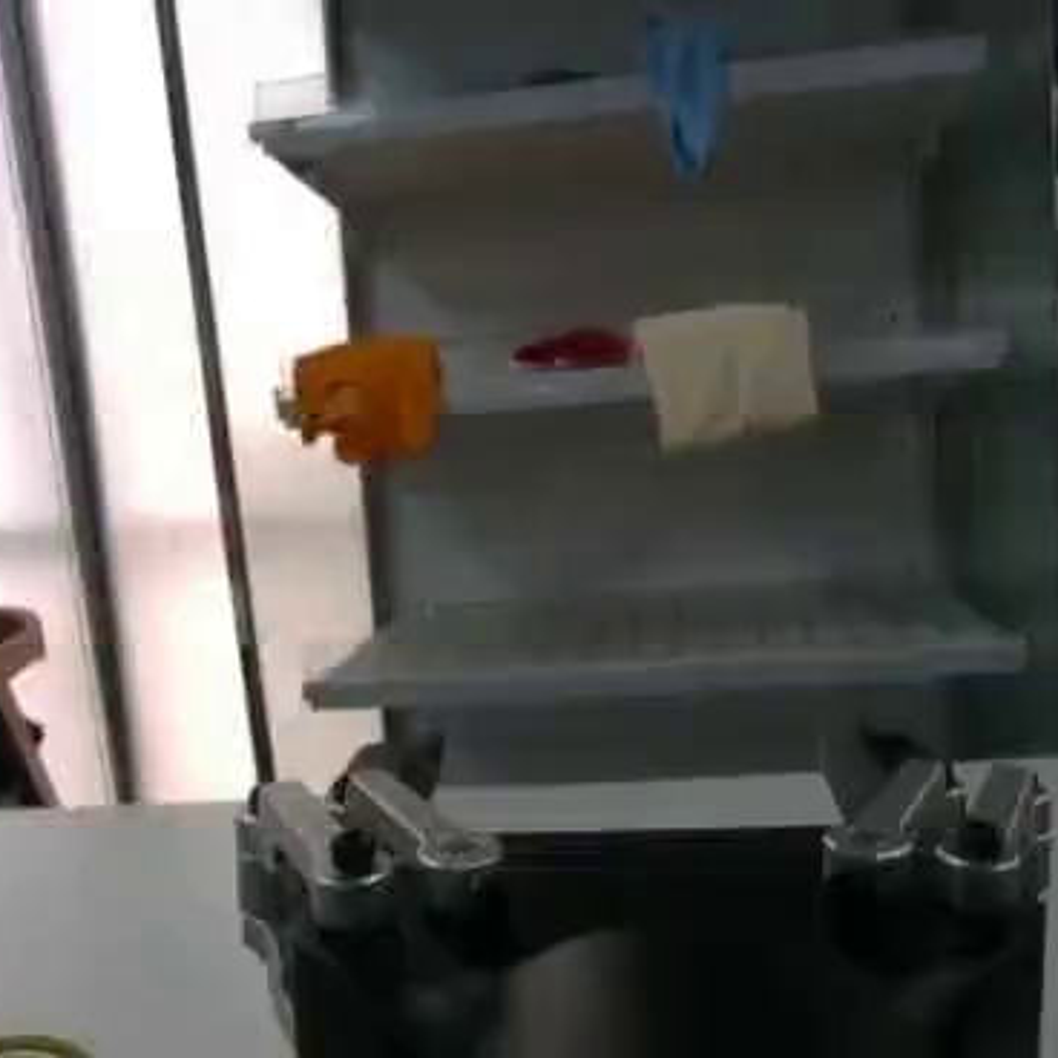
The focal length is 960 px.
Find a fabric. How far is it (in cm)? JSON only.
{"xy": [725, 355], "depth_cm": 111.5}
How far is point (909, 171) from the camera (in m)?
1.416
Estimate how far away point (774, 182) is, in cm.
144.7
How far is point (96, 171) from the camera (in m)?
1.783
